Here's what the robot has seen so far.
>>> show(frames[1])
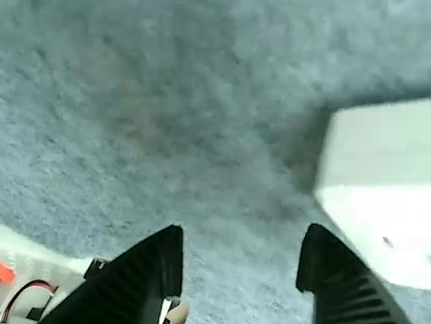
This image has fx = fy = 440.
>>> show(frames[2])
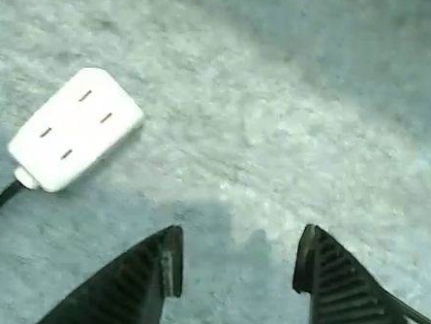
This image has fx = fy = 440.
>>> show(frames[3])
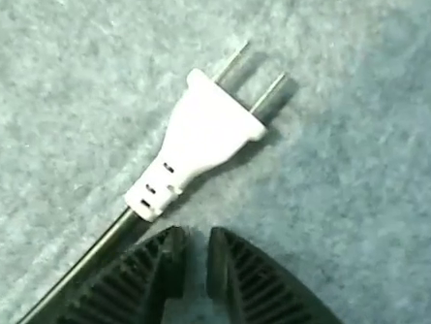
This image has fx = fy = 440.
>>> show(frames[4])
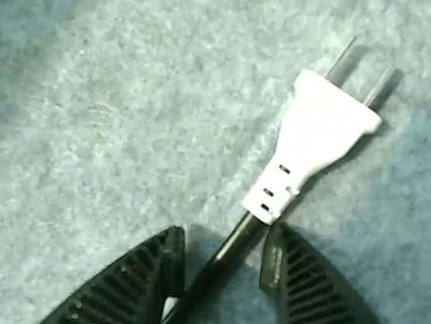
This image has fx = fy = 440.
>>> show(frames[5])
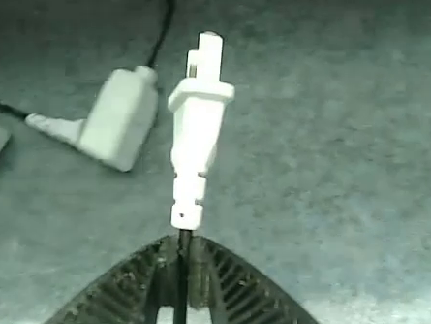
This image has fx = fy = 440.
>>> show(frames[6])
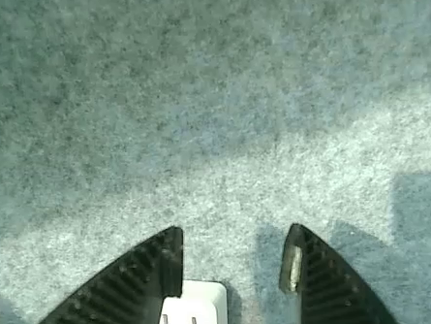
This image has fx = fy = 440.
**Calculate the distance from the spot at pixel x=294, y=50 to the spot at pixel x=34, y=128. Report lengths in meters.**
Somewhere around 0.111 m.

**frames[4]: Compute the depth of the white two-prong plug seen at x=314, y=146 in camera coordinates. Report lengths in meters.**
The depth is 0.123 m.

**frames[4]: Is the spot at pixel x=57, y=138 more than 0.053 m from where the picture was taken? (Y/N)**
Y.

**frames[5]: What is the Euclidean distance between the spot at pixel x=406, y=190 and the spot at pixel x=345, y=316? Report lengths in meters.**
It comes to 0.075 m.

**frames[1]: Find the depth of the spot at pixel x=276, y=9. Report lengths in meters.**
Its depth is about 0.084 m.

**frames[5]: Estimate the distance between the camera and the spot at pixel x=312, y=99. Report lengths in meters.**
Roughly 0.249 m.

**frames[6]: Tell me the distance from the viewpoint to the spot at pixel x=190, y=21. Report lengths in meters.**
0.169 m.

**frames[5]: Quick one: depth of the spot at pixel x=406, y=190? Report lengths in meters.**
That's 0.238 m.

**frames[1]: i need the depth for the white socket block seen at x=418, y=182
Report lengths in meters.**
Estimated at 0.073 m.

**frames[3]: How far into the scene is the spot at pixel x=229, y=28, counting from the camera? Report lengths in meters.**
Maybe 0.132 m.

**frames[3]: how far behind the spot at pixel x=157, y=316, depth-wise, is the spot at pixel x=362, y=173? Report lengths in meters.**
About 0.036 m.

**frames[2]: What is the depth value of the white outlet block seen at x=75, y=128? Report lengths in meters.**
It's about 0.174 m away.

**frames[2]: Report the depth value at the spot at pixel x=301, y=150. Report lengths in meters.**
0.208 m from the camera.

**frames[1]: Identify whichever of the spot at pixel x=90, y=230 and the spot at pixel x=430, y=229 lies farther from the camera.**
The farther one is the spot at pixel x=90, y=230.

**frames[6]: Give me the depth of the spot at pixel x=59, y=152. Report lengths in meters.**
The spot at pixel x=59, y=152 sits about 0.183 m away.

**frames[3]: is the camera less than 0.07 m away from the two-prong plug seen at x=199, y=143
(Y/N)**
N.

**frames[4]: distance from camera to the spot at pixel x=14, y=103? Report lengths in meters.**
Depth: 0.124 m.

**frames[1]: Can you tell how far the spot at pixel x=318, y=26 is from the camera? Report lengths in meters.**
It's roughly 0.084 m from the lens.

